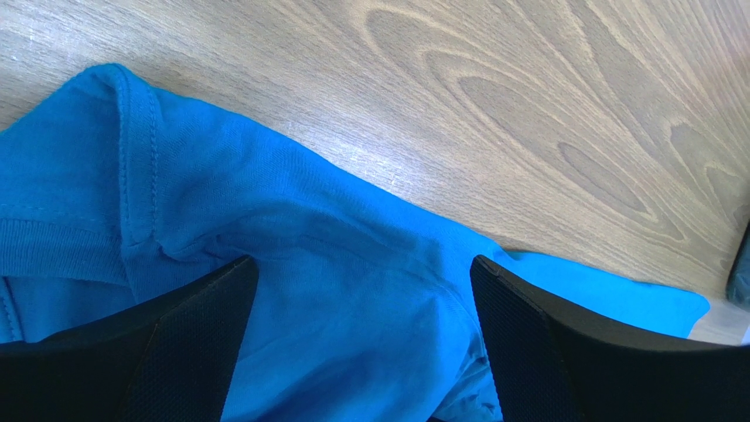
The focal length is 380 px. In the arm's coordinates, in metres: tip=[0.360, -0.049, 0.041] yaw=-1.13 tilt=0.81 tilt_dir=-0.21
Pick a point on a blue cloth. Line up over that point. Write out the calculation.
Blue cloth: pixel (154, 188)
Spot straight below the gripper: (337, 248)
Offset right in the picture ≈ -0.065 m
Offset up in the picture ≈ 0.034 m
Picture right, in the arm's axes = (cos(yaw), sin(yaw)) = (cos(-1.13), sin(-1.13)) = (0.427, -0.904)
Picture up, in the arm's axes = (-sin(yaw), cos(yaw)) = (0.904, 0.427)
Move = offset right × picture right + offset up × picture up = -0.065 × (0.427, -0.904) + 0.034 × (0.904, 0.427) = (0.003, 0.073) m
Goal = tip + move = (0.360, -0.049) + (0.003, 0.073) = (0.363, 0.024) m
Length of the move = √(0.003² + 0.073²) = 0.073 m
Lined up to begin with (within 0.02 m)? 0.073 ≥ 0.02, so no
